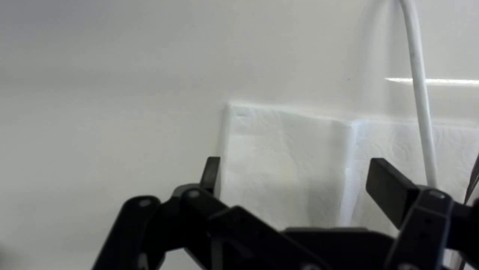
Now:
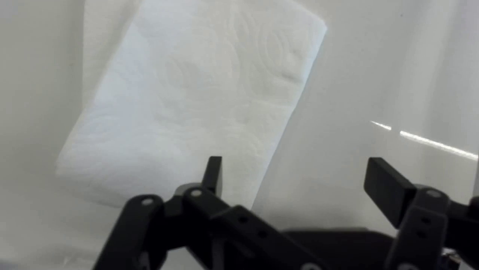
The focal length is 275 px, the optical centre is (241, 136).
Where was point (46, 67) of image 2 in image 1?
[112, 182]
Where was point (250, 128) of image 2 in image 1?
[260, 183]
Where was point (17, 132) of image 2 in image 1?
[105, 226]
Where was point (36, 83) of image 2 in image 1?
[109, 193]
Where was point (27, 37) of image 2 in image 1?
[96, 167]
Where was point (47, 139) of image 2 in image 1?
hidden
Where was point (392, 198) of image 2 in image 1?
on the gripper
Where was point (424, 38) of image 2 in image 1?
[369, 89]
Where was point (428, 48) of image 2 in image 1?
[375, 95]
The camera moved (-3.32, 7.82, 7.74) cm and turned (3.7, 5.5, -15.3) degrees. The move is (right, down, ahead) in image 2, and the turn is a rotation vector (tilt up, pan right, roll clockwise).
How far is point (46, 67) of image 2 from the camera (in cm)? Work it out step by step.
In image 1: (112, 182)
Lens distortion: small
With the camera's turn undone = (112, 182) rotated by (-3.7, -5.5, 15.3) degrees = (66, 161)
Shift in y = 161 − 67 = 94 px
Pixels from centre = 161 − 136 = 25 px
Depth = (focal length × move down − pixels from centre × move ahead) ÷ shift = (275 × 7.82 − 25 × 7.74) ÷ 94 = (2150.5 − 193.5) ÷ 94 = 1957 ÷ 94 = 20.8 cm
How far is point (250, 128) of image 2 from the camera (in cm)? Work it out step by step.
In image 1: (260, 183)
Lens distortion: small
With the camera's turn undone = (260, 183) rotated by (-3.7, -5.5, 15.3) degrees = (218, 201)
Shift in y = 201 − 128 = 73 px
Pixels from centre = 201 − 136 = 65 px
Depth = (focal length × move down − pixels from centre × move ahead) ÷ shift = (275 × 7.82 − 65 × 7.74) ÷ 73 = (2150.5 − 503.1) ÷ 73 = 1647.4 ÷ 73 = 22.6 cm
